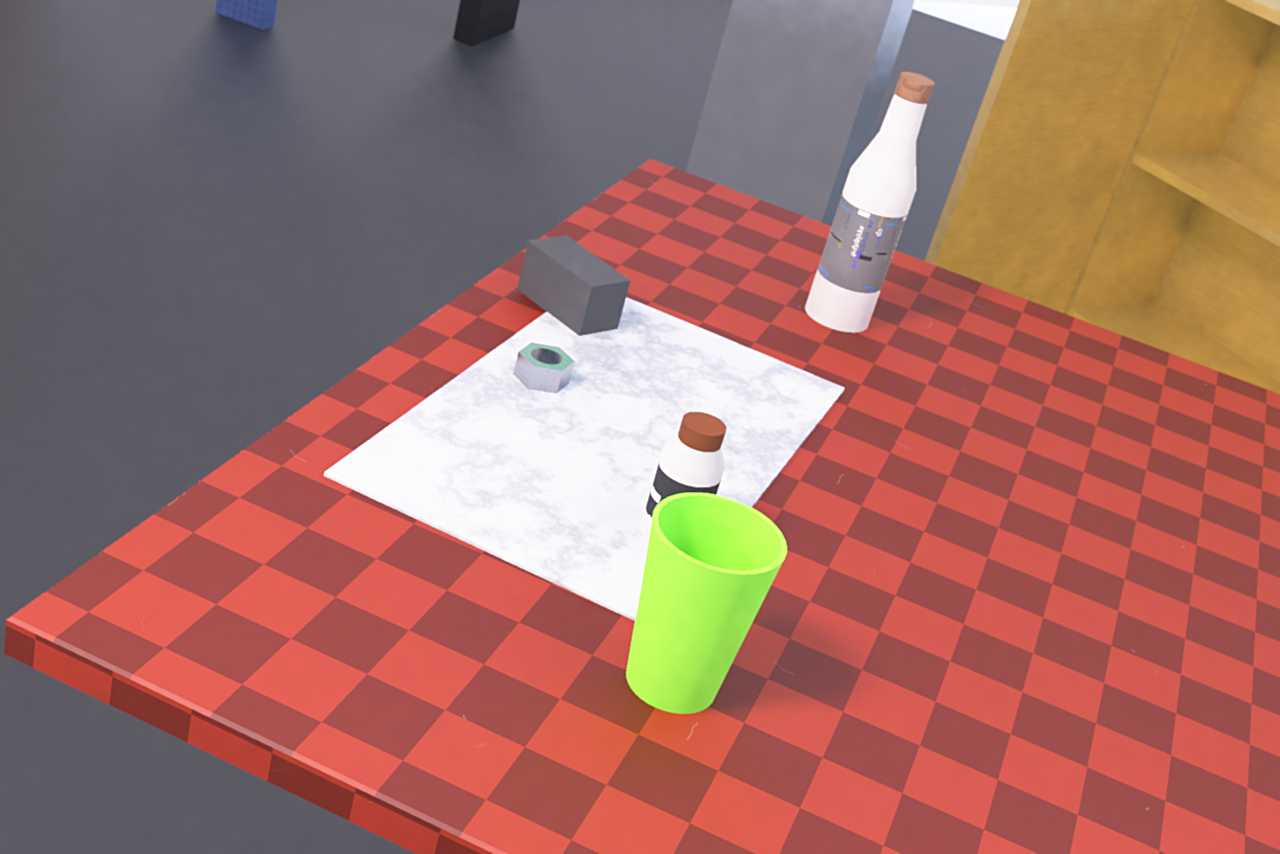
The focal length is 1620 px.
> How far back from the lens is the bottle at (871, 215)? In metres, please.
1.41 m
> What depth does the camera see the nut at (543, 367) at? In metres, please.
1.21 m
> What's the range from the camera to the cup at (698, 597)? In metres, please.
0.89 m
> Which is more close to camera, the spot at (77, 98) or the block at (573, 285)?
the block at (573, 285)
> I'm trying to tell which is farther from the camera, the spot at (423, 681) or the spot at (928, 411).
the spot at (928, 411)
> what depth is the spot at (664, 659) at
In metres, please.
0.92 m
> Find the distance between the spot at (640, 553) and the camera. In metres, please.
1.07 m
